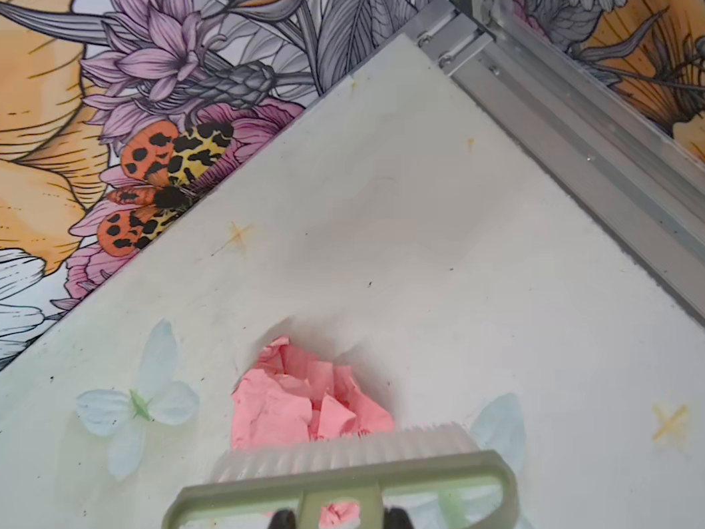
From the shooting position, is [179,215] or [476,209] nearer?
[476,209]

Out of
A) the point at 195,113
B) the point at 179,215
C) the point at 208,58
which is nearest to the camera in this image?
the point at 208,58

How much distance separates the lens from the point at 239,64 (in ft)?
1.12

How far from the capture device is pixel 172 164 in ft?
1.22

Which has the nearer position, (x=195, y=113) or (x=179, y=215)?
(x=195, y=113)

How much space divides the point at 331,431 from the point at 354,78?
10.37 inches

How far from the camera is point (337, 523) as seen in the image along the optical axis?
96mm

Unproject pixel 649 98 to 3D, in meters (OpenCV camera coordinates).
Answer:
(0.212, -0.110, 0.330)

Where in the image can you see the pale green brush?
(337, 451)

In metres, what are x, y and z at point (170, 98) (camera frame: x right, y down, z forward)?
(-0.135, -0.113, 0.330)

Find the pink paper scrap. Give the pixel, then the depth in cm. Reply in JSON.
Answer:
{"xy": [307, 398], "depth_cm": 26.0}

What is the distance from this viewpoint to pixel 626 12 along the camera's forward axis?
302 millimetres

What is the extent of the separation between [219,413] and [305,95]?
259 mm

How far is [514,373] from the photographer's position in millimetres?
270

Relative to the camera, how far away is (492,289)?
29.0cm

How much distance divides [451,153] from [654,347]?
0.17 m

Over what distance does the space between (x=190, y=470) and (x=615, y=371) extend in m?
0.28

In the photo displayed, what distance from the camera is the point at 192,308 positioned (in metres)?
0.36

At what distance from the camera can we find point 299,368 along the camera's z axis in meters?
0.29
